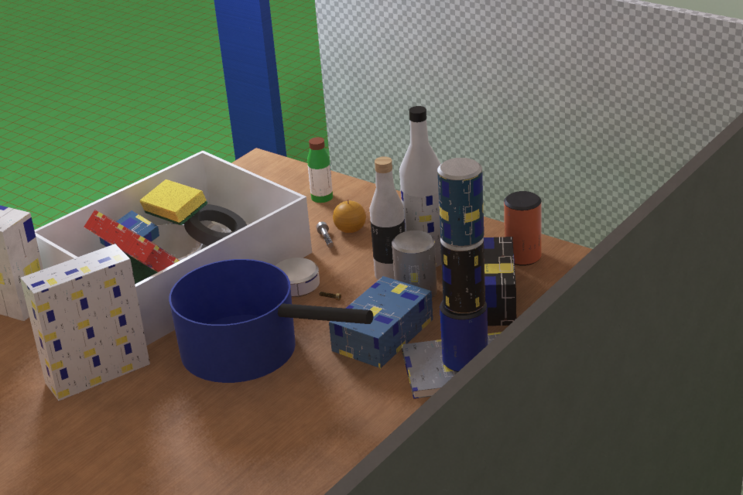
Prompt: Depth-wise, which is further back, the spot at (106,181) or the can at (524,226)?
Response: The spot at (106,181).

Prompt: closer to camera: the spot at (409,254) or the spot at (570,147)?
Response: The spot at (409,254).

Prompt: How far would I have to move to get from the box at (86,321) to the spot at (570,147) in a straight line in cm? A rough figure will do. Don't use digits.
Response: One hundred seven centimetres.

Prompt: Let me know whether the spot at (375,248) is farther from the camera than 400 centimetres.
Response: Nope.

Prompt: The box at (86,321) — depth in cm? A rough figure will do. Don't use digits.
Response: Two hundred sixteen centimetres.

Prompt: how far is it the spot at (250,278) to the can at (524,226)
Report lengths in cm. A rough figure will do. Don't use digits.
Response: Forty-nine centimetres.

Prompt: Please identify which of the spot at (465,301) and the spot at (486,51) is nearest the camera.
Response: The spot at (465,301).

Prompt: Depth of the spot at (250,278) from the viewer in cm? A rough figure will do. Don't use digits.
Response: Two hundred thirty-three centimetres.

